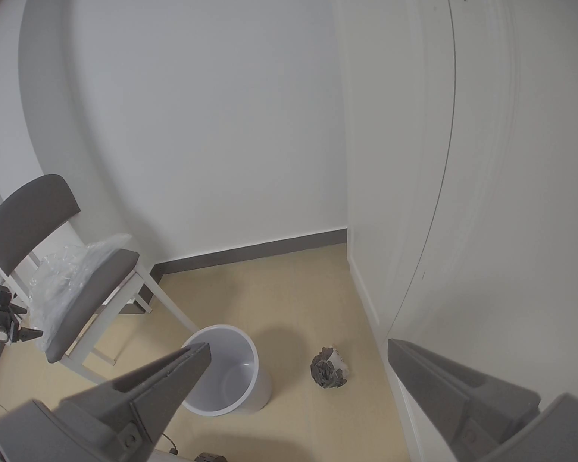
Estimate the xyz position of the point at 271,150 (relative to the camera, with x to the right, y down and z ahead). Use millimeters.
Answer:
(-69, -315, 727)

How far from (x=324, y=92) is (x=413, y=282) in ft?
2.23

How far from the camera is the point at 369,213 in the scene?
46.1cm

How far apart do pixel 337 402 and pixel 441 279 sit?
49.2 cm

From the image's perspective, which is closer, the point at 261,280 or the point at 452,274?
the point at 452,274

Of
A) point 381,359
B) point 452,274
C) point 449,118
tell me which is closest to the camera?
point 449,118

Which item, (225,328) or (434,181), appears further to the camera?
(225,328)

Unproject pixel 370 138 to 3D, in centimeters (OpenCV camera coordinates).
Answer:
(16.9, -19.8, 37.0)

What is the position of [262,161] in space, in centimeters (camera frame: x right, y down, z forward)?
(-10.5, -27.6, 75.0)

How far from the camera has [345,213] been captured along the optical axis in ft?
2.98

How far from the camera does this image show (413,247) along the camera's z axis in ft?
0.92

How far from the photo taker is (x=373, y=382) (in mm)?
451

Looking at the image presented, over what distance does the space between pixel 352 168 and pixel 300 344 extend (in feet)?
1.97

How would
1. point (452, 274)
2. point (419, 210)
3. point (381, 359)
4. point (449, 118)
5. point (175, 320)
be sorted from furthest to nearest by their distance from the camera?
point (175, 320)
point (381, 359)
point (419, 210)
point (452, 274)
point (449, 118)

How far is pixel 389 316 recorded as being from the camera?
40.5 centimetres

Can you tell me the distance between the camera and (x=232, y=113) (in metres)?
0.64

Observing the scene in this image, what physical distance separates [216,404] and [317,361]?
12.79 inches

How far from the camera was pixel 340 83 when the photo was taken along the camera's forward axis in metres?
0.59

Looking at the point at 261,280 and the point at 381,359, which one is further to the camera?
the point at 261,280

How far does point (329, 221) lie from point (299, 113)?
0.50 meters

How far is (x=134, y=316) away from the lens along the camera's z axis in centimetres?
80.6

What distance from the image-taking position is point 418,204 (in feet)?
0.83

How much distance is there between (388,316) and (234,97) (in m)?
0.84
